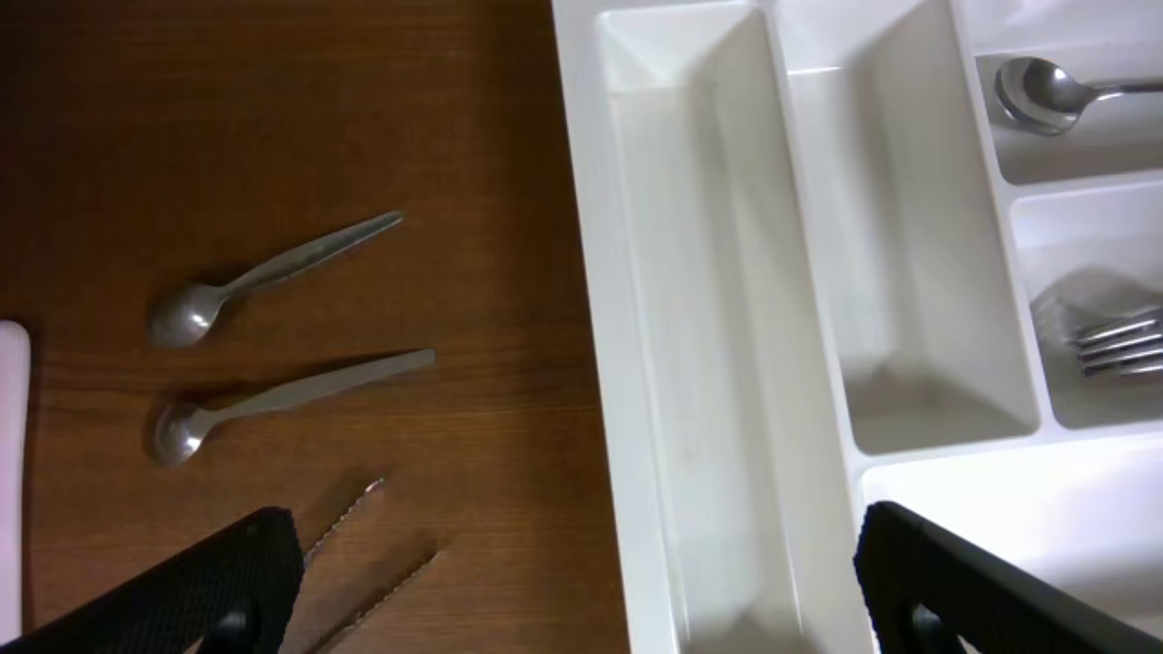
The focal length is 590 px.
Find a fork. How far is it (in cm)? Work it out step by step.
Position in the image: (1120, 346)
Endpoints: (1118, 320), (1120, 373)
Span in the image = √((1120 − 1118)² + (373 − 320)²) = 53 px
True span ≈ 2.5 cm
Distance = focal length × true span ÷ span in the image = 590 × 2.5 ÷ 53 = 27.8 cm
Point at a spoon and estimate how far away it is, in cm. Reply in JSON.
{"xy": [184, 317], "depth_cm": 26.9}
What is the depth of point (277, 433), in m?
0.271
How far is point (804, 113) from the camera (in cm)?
29.7
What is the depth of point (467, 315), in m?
0.281
